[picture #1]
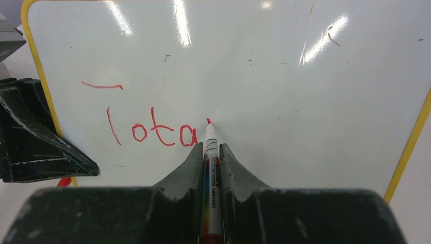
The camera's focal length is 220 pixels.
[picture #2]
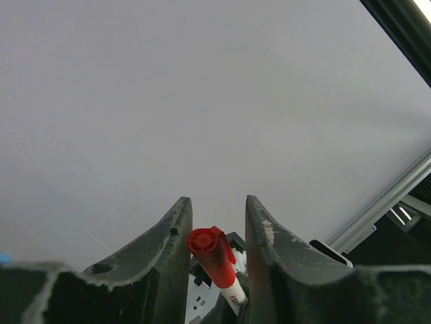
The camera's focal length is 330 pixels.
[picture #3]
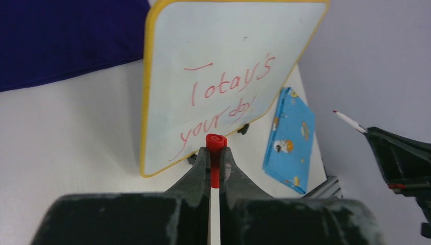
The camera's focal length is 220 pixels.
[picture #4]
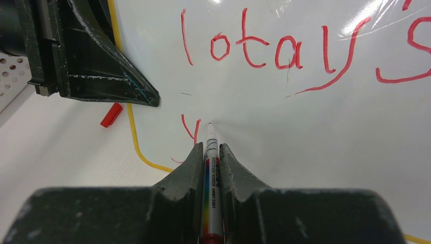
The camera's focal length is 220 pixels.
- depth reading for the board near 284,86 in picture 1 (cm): 19.4
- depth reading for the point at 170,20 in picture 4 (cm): 18.2
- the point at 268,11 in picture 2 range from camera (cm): 70.0
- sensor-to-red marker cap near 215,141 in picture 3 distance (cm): 13.6
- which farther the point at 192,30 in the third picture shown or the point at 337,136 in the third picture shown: point at 337,136 in the third picture shown
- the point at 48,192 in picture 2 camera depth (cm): 75.0
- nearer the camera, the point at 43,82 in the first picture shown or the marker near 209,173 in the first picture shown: marker near 209,173 in the first picture shown
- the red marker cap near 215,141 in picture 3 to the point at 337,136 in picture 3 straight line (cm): 77.5
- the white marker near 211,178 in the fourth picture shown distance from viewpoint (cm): 11.1
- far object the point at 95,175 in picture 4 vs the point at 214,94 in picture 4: point at 95,175 in picture 4
